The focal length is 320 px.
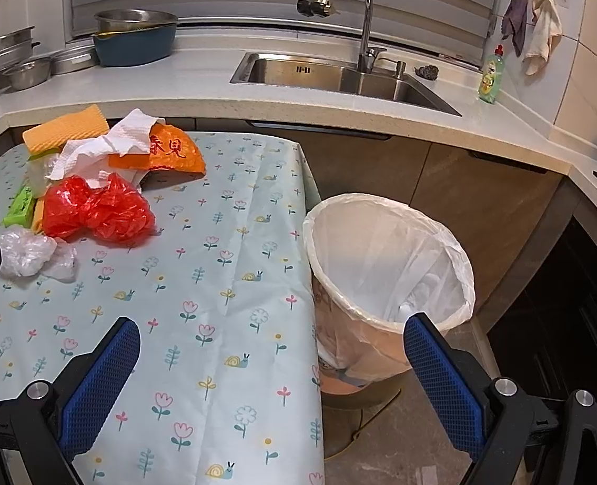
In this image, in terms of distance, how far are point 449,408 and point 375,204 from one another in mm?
446

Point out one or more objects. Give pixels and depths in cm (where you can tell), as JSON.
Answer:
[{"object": "red plastic bag", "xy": [98, 210], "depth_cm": 32.2}, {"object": "clear crumpled bag", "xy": [32, 252]}, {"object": "lined bin", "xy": [387, 271], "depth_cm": 55.9}, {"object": "orange packet", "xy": [167, 152], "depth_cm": 41.6}]

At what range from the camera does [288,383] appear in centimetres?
25.5

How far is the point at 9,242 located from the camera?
251 millimetres

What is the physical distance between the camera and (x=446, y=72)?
41.20 inches

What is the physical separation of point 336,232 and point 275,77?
713 millimetres

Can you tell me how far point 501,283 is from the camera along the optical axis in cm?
103.3

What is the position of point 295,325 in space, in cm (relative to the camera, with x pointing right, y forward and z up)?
(-0.2, 30.0, -7.8)

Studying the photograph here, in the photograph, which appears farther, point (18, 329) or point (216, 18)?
point (216, 18)

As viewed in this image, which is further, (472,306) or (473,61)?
(473,61)

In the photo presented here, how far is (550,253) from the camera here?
793mm

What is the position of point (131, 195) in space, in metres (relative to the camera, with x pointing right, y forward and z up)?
(-0.182, 0.322, 0.050)

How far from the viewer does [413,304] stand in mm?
521

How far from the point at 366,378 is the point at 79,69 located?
1116mm

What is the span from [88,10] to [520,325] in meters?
1.948

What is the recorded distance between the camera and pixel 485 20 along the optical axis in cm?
92.3

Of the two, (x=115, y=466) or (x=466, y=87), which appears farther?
(x=466, y=87)

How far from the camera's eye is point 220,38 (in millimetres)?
936
